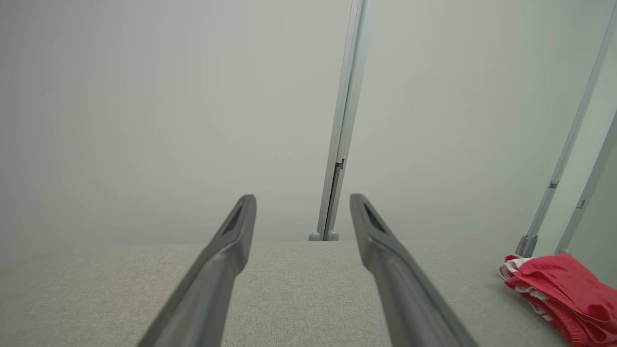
Operator: what is distance of the surface at (x=184, y=139) to the camera
[a] 62.7 centimeters [b] 136.8 centimeters [c] 651.5 centimeters [d] 298.5 centimeters
Robot: [a] 62.7 centimeters
Operator: Does the gap between the lens and the surface at (x=202, y=208) exceed 200 centimeters?
[a] Yes [b] No
Robot: [b] No
Operator: Which of these two is further from the camera: the surface at (x=73, y=165), the surface at (x=210, y=261)?
[a] the surface at (x=210, y=261) [b] the surface at (x=73, y=165)
Robot: [b] the surface at (x=73, y=165)
Operator: depth check: the surface at (x=59, y=333) vs the surface at (x=518, y=246), which is farther
[a] the surface at (x=59, y=333) [b] the surface at (x=518, y=246)
Robot: [b] the surface at (x=518, y=246)
Operator: Along the viewing direction, how far away is the surface at (x=316, y=138)?
[a] 39.1 centimeters [b] 252.8 centimeters [c] 135.7 centimeters [d] 72.9 centimeters
Robot: [d] 72.9 centimeters
